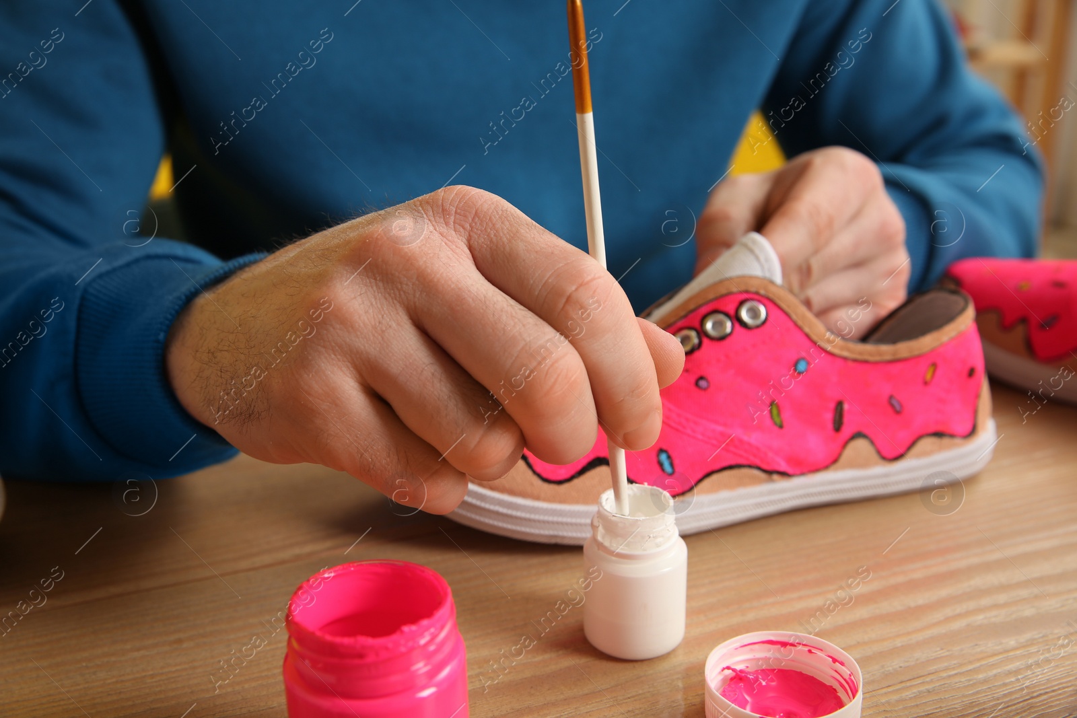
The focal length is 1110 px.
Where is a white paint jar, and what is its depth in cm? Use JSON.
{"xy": [635, 577], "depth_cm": 38.4}
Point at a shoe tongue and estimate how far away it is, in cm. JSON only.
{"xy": [728, 268], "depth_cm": 49.7}
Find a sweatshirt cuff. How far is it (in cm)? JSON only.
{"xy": [140, 359], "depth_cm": 42.7}
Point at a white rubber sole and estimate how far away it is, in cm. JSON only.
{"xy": [728, 503], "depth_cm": 46.9}
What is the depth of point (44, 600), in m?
0.418
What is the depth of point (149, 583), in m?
0.429
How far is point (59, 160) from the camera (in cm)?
56.0
